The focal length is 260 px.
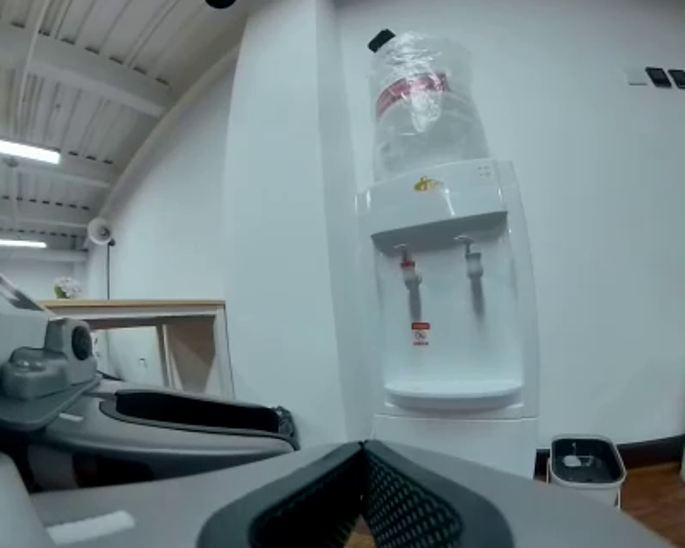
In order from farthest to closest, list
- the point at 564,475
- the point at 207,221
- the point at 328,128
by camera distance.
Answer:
the point at 207,221
the point at 328,128
the point at 564,475

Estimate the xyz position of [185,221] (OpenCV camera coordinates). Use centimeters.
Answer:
(-108.6, -38.8, 167.7)

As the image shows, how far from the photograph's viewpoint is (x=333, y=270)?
0.743 metres

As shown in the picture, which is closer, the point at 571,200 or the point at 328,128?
the point at 571,200

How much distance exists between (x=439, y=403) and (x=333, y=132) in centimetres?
91.7

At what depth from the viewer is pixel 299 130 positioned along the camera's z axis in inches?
34.59

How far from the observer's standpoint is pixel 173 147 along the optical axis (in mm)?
2014

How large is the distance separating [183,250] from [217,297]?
549 millimetres

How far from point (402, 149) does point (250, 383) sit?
2.834 feet

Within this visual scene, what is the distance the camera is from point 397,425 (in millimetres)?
395

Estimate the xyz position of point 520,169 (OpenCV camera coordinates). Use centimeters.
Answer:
(54.8, -35.0, 69.2)

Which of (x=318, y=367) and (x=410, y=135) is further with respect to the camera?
(x=318, y=367)

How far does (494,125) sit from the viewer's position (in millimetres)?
750

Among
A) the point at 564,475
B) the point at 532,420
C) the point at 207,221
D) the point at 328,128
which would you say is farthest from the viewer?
the point at 207,221

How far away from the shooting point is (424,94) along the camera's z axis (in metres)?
0.491

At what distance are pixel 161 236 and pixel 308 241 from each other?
1748 millimetres

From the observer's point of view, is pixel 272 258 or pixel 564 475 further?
pixel 272 258

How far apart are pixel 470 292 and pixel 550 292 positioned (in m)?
0.420

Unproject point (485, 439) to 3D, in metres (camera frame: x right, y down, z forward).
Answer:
(0.230, 0.263, 0.321)

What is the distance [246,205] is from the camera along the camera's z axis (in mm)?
967

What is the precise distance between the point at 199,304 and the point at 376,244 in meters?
1.133

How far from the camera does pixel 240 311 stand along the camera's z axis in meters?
0.915

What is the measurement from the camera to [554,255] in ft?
1.991
